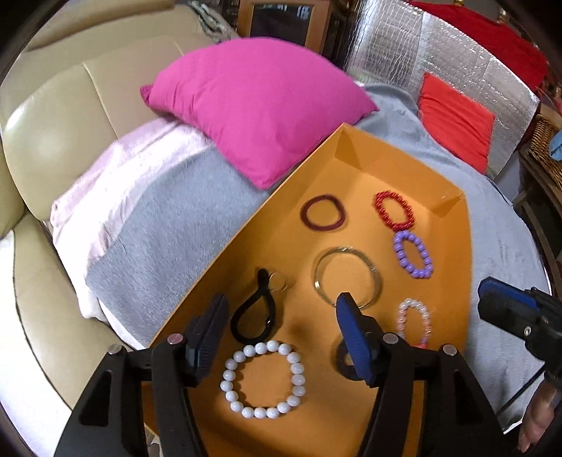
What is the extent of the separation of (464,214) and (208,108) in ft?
1.154

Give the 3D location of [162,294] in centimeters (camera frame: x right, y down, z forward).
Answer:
(-11.1, 4.9, 17.7)

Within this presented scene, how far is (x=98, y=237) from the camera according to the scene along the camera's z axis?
18.8cm

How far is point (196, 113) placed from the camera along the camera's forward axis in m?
0.244

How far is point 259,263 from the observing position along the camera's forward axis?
195mm

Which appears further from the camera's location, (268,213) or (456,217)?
(456,217)

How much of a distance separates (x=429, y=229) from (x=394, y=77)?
36.70 inches

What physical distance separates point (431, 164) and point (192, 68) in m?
0.529

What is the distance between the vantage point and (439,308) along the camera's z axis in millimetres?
173

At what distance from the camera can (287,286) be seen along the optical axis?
0.185 meters

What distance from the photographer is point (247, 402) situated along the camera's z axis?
0.427 feet

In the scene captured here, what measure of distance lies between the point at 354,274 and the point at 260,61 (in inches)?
13.55

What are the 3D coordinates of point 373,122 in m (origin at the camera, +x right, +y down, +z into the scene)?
(0.212, -0.272, 0.406)

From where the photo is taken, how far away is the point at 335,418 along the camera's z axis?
12.5 cm

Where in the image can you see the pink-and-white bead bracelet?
(415, 322)

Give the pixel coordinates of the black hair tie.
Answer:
[254, 309]

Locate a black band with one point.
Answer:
(346, 362)

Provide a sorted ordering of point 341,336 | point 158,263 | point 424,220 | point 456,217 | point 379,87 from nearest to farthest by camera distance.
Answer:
point 341,336
point 158,263
point 456,217
point 424,220
point 379,87

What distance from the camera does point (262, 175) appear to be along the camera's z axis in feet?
0.727

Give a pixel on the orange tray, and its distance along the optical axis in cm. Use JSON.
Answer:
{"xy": [453, 316], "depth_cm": 14.3}

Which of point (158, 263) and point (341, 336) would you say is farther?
point (158, 263)
